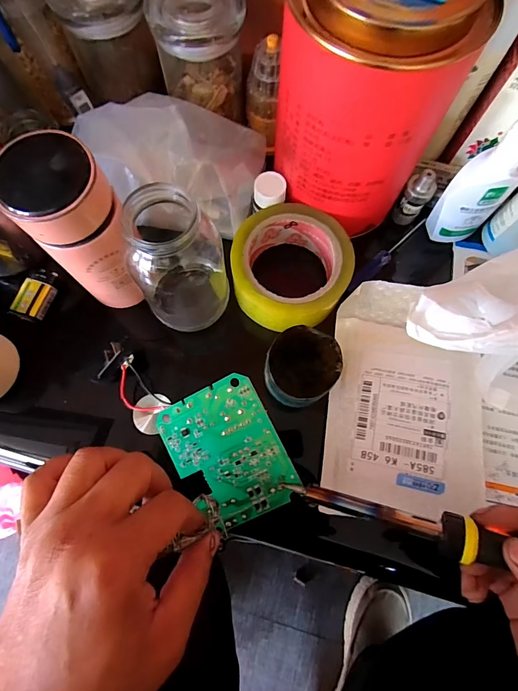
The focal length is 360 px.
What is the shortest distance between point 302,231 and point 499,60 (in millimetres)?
189

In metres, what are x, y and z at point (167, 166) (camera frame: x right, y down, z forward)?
(-0.077, -0.151, 0.301)

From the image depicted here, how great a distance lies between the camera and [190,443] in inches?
10.72

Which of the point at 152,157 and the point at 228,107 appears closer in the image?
the point at 152,157

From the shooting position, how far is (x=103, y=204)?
0.24 metres

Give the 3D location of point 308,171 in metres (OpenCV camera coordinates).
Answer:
(0.040, -0.141, 0.289)

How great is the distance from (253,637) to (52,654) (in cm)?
58.9

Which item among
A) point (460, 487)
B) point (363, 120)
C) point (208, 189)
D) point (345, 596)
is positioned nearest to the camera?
point (363, 120)

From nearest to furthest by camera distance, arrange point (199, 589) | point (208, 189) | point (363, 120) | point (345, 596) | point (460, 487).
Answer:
1. point (199, 589)
2. point (363, 120)
3. point (460, 487)
4. point (208, 189)
5. point (345, 596)

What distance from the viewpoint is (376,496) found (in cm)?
27.6

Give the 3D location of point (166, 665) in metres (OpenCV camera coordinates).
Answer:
(-0.045, 0.156, 0.174)

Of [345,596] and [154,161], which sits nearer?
[154,161]

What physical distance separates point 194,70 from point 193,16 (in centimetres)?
4.8

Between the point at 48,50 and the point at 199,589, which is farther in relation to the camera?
the point at 48,50

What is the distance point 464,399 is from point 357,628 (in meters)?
0.49

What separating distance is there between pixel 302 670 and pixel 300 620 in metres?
0.07

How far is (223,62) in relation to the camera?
1.080 ft

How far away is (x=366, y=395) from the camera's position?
305 mm

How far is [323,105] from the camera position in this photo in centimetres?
23.5

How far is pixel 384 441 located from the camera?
28.9 cm

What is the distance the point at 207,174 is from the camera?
307mm

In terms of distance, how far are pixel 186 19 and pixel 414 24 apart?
18.0 cm

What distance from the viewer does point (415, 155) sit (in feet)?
0.96
